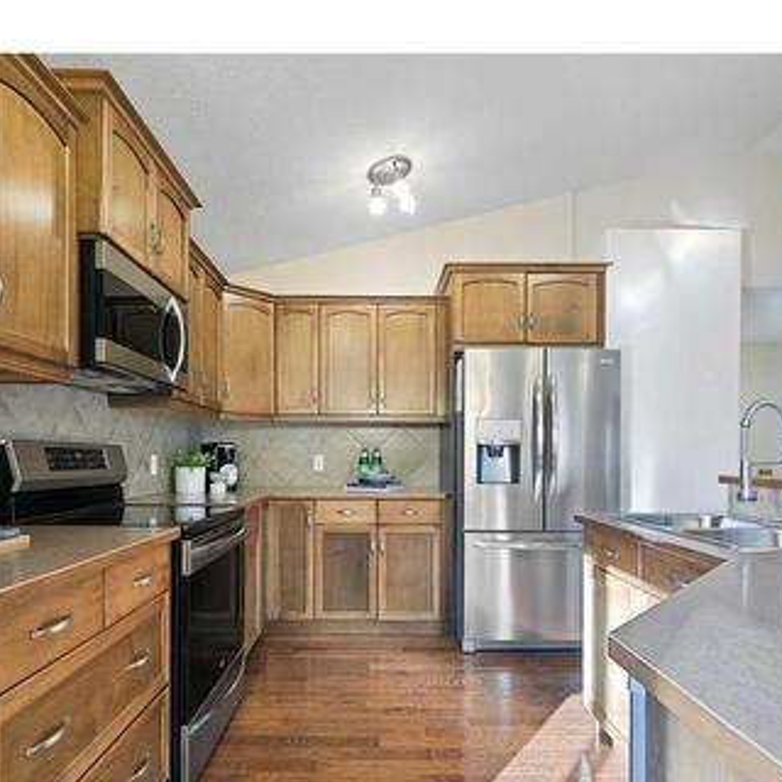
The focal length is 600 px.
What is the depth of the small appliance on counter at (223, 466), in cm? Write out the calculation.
Edges: (228, 441), (228, 491)
Actual span: about 33.0 cm
Span in pixels = 491 - 441 = 50 px
Depth = focal length * actual span / span in pixels = 600 * 33.0 / 50 = 396.0 cm
